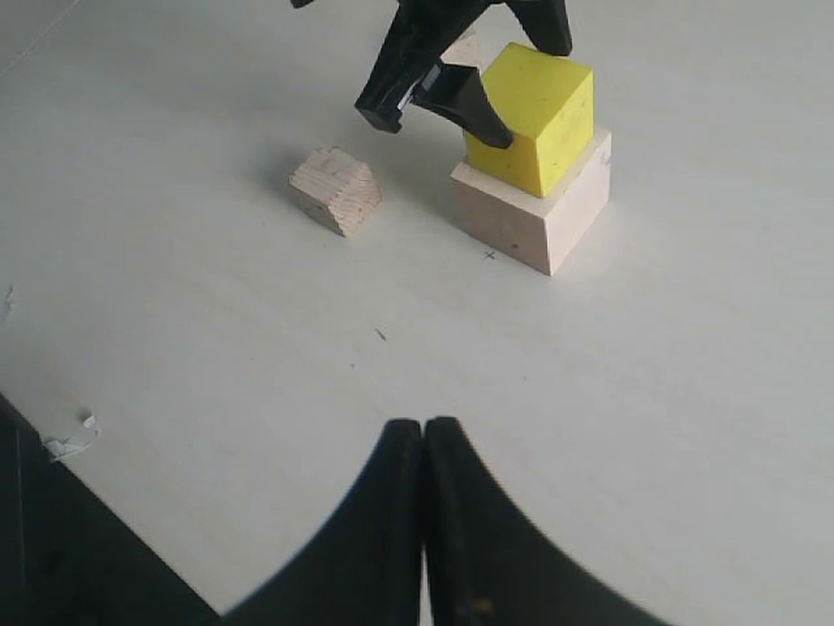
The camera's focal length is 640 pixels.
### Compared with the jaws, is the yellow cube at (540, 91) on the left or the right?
Right.

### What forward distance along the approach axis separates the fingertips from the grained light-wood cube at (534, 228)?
Roughly 32 centimeters.

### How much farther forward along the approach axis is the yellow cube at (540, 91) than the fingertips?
Roughly 30 centimeters.

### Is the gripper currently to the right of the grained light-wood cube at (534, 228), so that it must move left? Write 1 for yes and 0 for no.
0

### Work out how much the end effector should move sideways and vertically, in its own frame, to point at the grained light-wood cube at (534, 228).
8 centimeters right; 4 centimeters down.

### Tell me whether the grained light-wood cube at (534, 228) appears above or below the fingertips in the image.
Above.

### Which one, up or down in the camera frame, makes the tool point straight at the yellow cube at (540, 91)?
Up.

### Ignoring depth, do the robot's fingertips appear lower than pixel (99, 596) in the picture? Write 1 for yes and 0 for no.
0.

